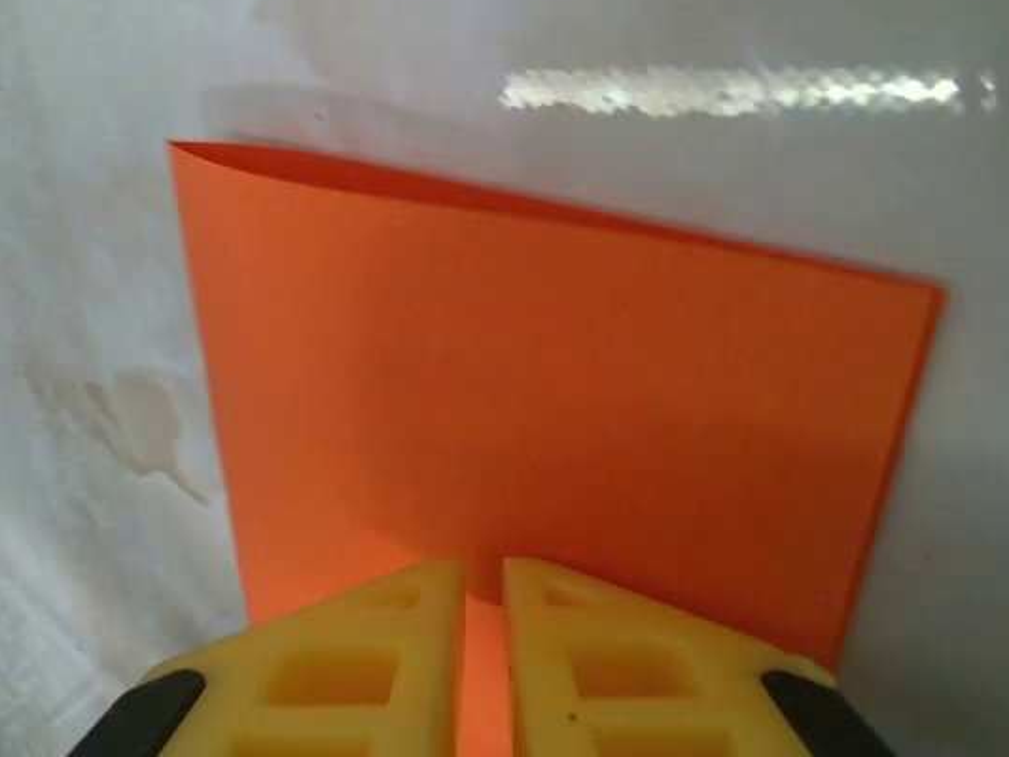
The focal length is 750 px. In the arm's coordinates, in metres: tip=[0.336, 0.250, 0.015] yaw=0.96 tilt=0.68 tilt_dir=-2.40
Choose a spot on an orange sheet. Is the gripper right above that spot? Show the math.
Orange sheet: pixel (474, 373)
Spot straight below the gripper: (499, 581)
Gap right in the image ≈ -0.003 m
Gap up in the image ≈ 0.029 m
Image right, in the arm's axes = (cos(yaw), sin(yaw)) = (cos(0.96), sin(0.96)) = (0.574, 0.819)
Image up, in the arm's axes = (-sin(yaw), cos(yaw)) = (-0.819, 0.574)
Move = gap right × image right + gap up × image up = -0.003 × (0.574, 0.819) + 0.029 × (-0.819, 0.574) = (-0.025, 0.014) m
New position = tip + move = (0.336, 0.250) + (-0.025, 0.014) = (0.311, 0.264) m
Length of the move = √((-0.025)² + 0.014²) = 0.029 m
Lined up (within 0.02 m)? 0.029 ≥ 0.02, so no
